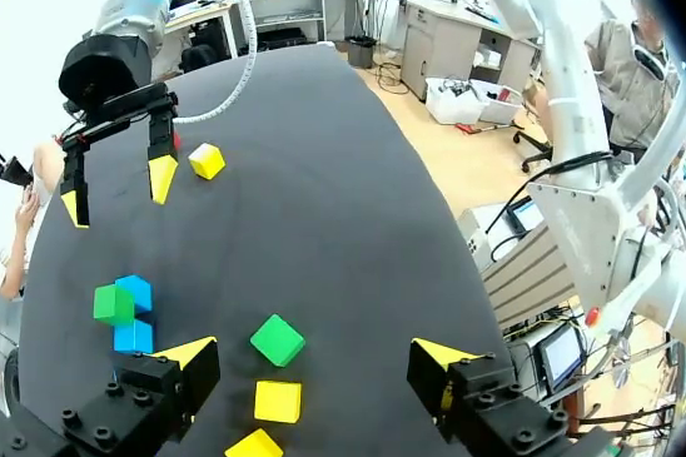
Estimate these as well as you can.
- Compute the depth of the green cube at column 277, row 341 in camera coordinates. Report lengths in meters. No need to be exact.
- I'd estimate 0.19 m.
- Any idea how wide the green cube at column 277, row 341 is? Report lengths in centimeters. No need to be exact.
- Roughly 4 cm.
